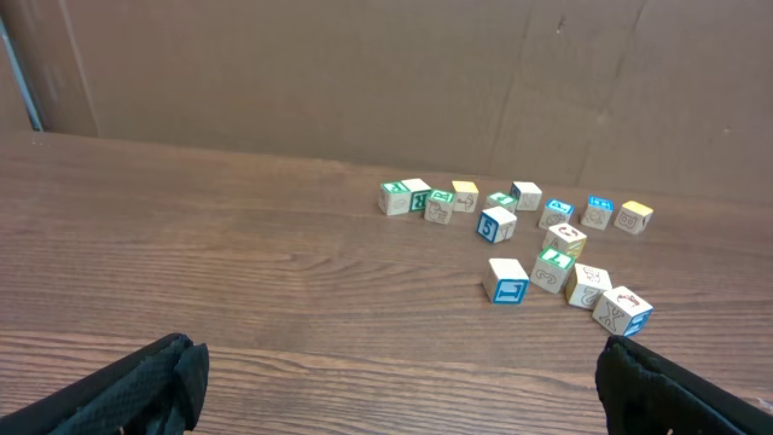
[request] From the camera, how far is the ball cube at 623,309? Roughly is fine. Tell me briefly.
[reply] That's 33 cm.
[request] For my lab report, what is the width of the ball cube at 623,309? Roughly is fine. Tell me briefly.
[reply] Maybe 4 cm.
